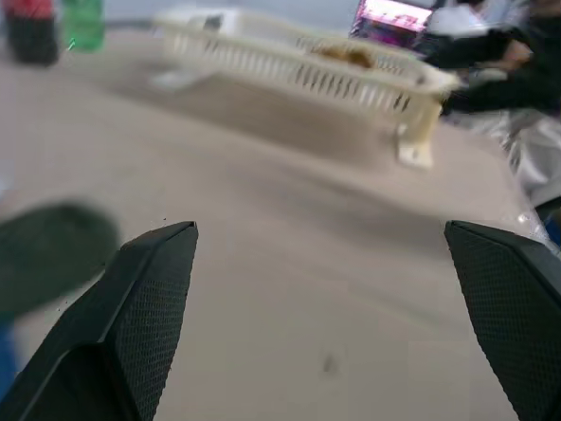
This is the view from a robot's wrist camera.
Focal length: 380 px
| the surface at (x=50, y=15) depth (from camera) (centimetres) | 45.5 |
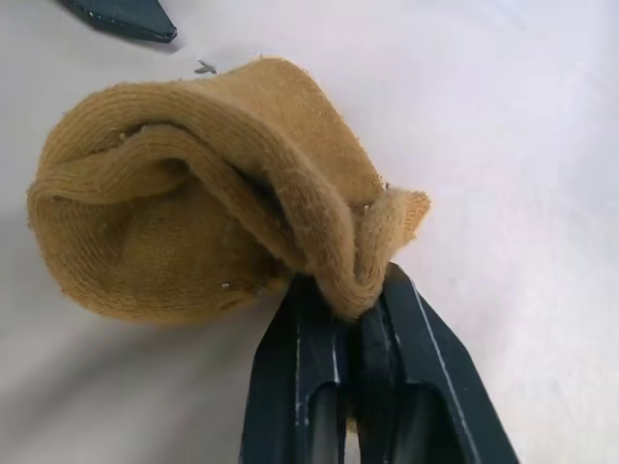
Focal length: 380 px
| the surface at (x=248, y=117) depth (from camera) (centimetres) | 6.1 |
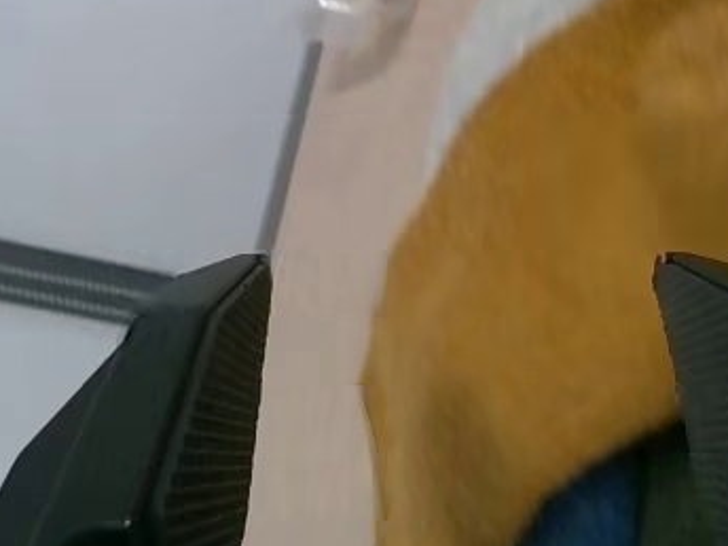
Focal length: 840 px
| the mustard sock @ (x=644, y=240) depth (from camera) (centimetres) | 12.0 |
